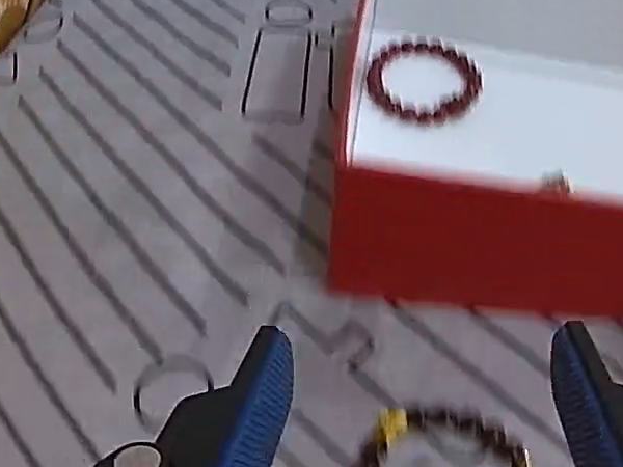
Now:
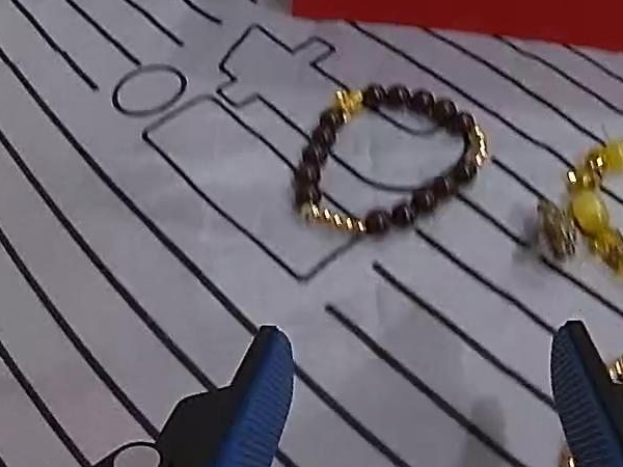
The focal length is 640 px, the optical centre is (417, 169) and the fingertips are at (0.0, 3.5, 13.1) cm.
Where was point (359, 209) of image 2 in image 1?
out of view
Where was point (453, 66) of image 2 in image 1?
[499, 364]
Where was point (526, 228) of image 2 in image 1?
out of view
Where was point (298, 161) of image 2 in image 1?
out of view
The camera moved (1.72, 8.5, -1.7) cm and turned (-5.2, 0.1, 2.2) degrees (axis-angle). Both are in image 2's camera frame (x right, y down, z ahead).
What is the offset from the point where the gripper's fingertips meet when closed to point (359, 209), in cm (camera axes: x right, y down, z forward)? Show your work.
Match in image 1: out of view, so can't triangulate
Depth ≈ 18.7 cm
Right of the camera = (x − centre x) × depth / focal length = (359 − 417) × 18.7 / 640 = -1.7 cm
Down from the camera = (y − centre y) × depth / focal length = (209 − 169) × 18.7 / 640 = 1.2 cm
Offset = (right, down, depth) − fingertips = (-1.7, 1.2, 18.7) − (0.0, 3.5, 13.1) = (-1.7, -2.3, 5.6) cm
Is that point where the fingertips would close? no
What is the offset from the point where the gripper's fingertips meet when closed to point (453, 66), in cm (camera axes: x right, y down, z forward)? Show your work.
Match in image 1: (499, 364)
Lens distortion: small
With the camera's turn undone = (499, 364) rotated by (5.2, -0.1, -2.2) degrees = (502, 299)
Disparity in y = 299 − 66 = 233 px
Pixels from centre = 299 − 169 = 130 px
Depth = (focal length × move down − pixels from centre × move ahead) / disparity = (640 × 8.5 − 130 × (-1.7)) / 233 = (5440 − (-221)) / 233 = 5661 / 233 = 24.3 cm
Right of the camera = (x − centre x) × depth / focal length = (453 − 417) × 24.3 / 640 = 1.4 cm
Down from the camera = (y − centre y) × depth / focal length = (66 − 169) × 24.3 / 640 = -3.9 cm
Offset = (right, down, depth) − fingertips = (1.4, -3.9, 24.3) − (0.0, 3.5, 13.1) = (1.4, -7.4, 11.2) cm
Is that point where the fingertips would close? no
